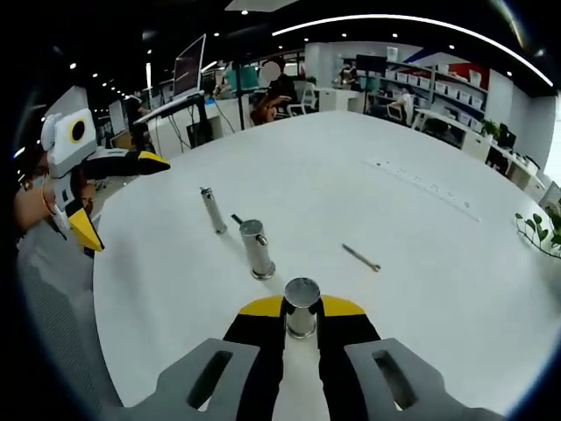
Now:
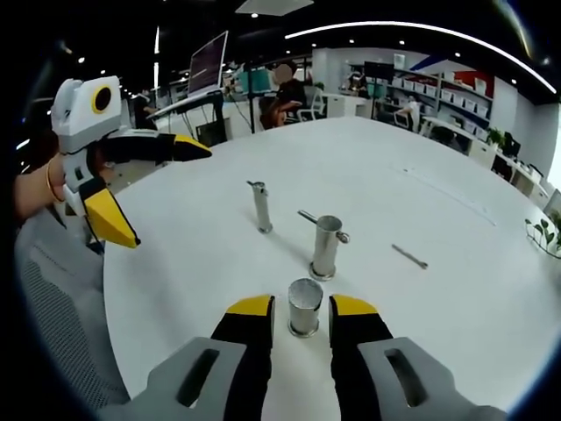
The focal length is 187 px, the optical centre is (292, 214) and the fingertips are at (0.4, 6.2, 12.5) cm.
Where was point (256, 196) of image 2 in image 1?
[205, 201]
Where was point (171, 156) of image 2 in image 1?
[137, 171]
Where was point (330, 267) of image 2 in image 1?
[268, 266]
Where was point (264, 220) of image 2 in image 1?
[216, 222]
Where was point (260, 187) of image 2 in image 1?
[207, 193]
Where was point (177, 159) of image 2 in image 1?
[143, 173]
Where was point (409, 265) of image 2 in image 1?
[359, 267]
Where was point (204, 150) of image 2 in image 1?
[164, 163]
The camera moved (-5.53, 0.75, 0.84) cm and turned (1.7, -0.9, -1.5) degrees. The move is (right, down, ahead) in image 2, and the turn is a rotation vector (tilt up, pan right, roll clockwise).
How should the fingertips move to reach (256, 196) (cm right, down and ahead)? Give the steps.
Same point in image 1: (205, 201)
Lens distortion: too large to triangulate
Depth ~ 18.9 cm
Right of the camera = (x - centre x) * depth / focal length = (256 - 292) * 18.9 / 187 = -3.6 cm
Down from the camera = (y - centre y) * depth / focal length = (196 - 214) * 18.9 / 187 = -1.8 cm
Offset = (right, down, depth) - fingertips = (-3.6, -1.8, 18.9) - (0.4, 6.2, 12.5) = (-4.0, -8.0, 6.4) cm
Between the fingers? no
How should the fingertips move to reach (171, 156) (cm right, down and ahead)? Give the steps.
Same point in image 1: (137, 171)
Lens distortion: too large to triangulate
Depth ~ 16.4 cm
Right of the camera ~ -13.1 cm
Down from the camera ~ -6.3 cm
Offset = (right, down, depth) - fingertips = (-13.1, -6.3, 16.4) - (0.4, 6.2, 12.5) = (-13.5, -12.5, 3.9) cm
Between the fingers? no
